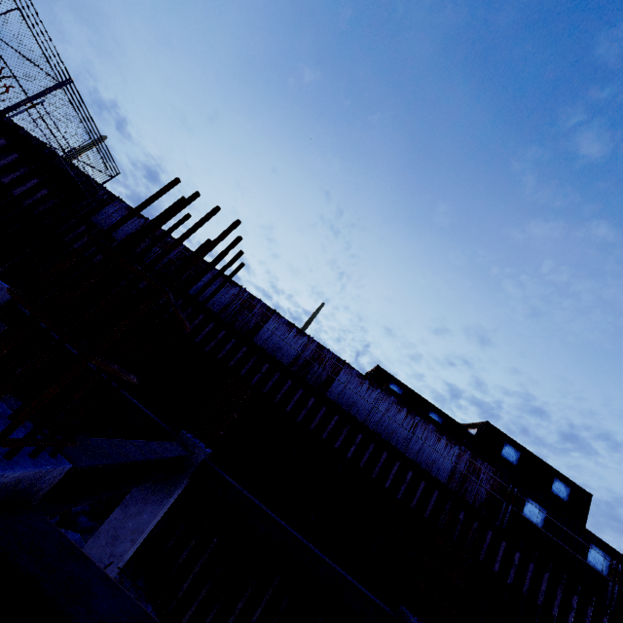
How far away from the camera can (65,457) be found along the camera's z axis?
6.65ft

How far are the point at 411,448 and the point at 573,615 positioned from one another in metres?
6.29

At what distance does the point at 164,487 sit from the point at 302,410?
19.0 ft

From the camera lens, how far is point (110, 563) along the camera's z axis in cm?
476

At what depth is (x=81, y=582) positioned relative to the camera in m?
1.21

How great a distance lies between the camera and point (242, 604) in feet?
27.6

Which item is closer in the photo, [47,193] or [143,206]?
[143,206]

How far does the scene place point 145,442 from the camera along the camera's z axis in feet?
12.5

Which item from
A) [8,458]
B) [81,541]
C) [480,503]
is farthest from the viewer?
[480,503]

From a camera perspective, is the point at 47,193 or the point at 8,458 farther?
the point at 47,193

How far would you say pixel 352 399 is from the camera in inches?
531

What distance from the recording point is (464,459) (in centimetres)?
1315

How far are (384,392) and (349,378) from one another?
65.9 inches

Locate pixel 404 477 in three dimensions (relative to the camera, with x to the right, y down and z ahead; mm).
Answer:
(3068, 5478, 10281)

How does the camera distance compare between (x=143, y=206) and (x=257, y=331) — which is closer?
(x=143, y=206)

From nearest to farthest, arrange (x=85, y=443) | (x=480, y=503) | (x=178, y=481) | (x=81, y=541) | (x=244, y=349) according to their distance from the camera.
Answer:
(x=85, y=443), (x=178, y=481), (x=81, y=541), (x=244, y=349), (x=480, y=503)

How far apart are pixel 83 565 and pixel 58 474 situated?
18.3 inches

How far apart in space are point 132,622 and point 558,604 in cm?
1394

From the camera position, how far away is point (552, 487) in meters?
15.7

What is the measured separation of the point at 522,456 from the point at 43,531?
20186 millimetres

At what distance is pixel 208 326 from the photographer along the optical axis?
1128cm

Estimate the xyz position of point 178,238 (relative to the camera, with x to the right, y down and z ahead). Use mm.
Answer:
(-686, -374, 1607)

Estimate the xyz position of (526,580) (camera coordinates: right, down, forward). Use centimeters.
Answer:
(661, 828, 959)
